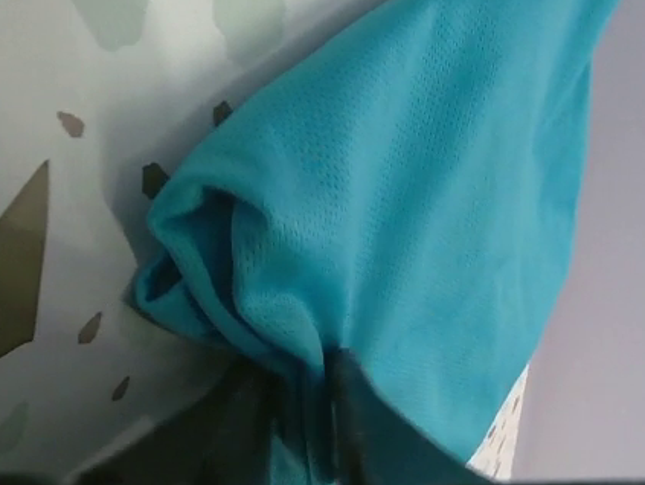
Q1. Estimate the camera's range to the spot at pixel x=435, y=69. I need it in cm.
A1. about 15.0 centimeters

Q2. Estimate the camera's range to the cloth at x=417, y=226. I need it in cm.
A2. about 15.4 centimeters

Q3. Estimate the camera's range to the spot at pixel x=307, y=144. I need it in cm.
A3. about 11.4 centimeters

Q4. Estimate the camera's range to the spot at pixel x=467, y=246. I need it in cm.
A4. about 18.4 centimeters

Q5. Estimate the camera's range to the spot at pixel x=273, y=156. I need it in cm.
A5. about 10.8 centimeters

Q6. Estimate the camera's range to the spot at pixel x=57, y=218. I need it in cm.
A6. about 9.6 centimeters

Q7. Next, the distance between the cloth at x=417, y=226 and the spot at pixel x=415, y=295. I need it in cm.
A7. about 2.1 centimeters

